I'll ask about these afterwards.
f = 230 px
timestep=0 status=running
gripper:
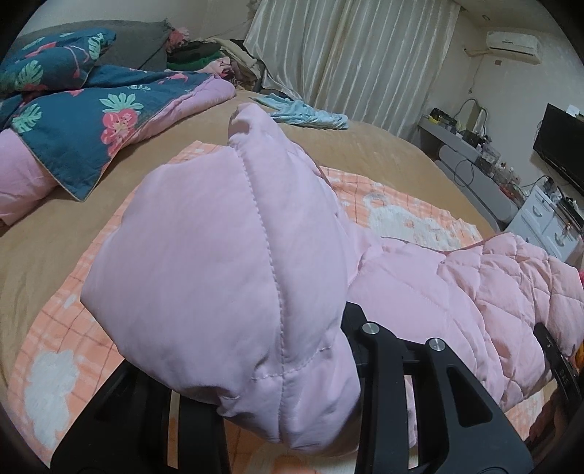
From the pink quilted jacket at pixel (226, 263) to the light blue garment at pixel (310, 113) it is 110.4 cm.
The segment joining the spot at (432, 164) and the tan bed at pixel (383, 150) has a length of 46.7 cm.
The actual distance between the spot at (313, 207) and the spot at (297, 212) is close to 0.7 cm.
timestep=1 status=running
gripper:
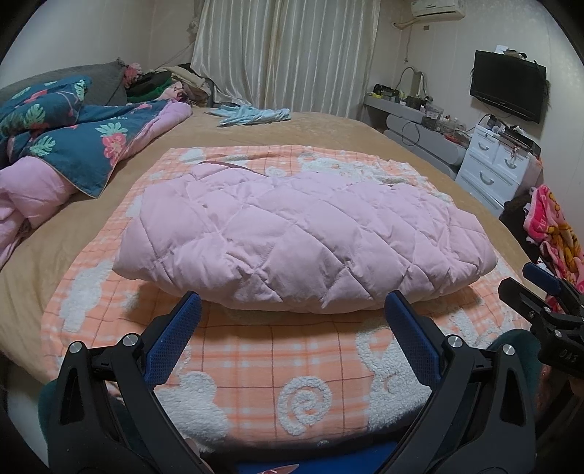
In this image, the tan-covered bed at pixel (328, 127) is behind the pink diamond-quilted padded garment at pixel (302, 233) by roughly 99.8 cm.
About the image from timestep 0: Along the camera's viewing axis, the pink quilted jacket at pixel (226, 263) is 5.3 cm out.
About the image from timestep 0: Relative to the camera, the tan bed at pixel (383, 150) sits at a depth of 99.4 cm.
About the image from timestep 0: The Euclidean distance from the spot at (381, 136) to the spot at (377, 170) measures 70.4 cm.
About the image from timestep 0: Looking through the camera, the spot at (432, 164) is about 117.0 cm away.
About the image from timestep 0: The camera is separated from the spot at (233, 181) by 6.2 cm.
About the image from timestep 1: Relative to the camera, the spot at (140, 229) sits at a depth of 19.7 cm.
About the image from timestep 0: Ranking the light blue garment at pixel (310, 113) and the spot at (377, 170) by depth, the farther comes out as the light blue garment at pixel (310, 113).
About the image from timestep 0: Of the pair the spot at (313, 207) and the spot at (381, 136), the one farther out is the spot at (381, 136).
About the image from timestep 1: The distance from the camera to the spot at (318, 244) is 24.0 cm.
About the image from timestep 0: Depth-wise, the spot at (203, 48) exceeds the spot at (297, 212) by 121.0 cm.
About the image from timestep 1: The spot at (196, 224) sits 23.8 cm from the camera.
